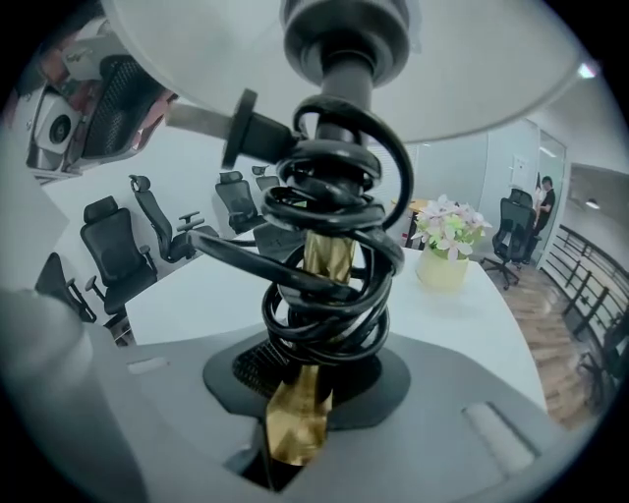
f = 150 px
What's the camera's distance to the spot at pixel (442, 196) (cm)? It's roughly 27.3 cm from the lens.
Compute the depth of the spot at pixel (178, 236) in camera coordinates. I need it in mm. About 1200 mm.
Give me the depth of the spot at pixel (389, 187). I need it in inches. About 73.4 in.
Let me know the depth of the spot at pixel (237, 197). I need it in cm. Roughly 176.7 cm.
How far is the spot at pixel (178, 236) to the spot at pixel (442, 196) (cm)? The distance is about 192.1 cm.
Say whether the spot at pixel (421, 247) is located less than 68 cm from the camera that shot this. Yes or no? No
